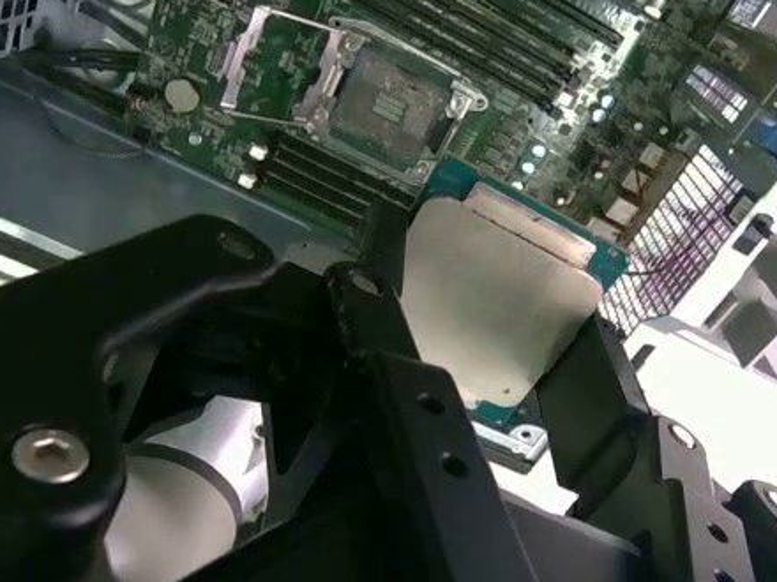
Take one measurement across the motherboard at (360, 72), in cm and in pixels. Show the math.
Actual size: about 32.6 cm
Opposite edges: (138, 72), (686, 72)
Apparent size = 686 - 138 = 548 px
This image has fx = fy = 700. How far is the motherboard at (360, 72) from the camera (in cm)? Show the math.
Depth = focal length * actual size / apparent size = 700 * 32.6 / 548 = 41.6 cm
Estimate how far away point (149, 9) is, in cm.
41.1
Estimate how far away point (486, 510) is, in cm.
7.6
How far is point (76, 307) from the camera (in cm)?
8.0
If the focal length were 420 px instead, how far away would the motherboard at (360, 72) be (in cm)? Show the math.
Depth = focal length * actual size / apparent size = 420 * 32.6 / 548 = 25.0 cm
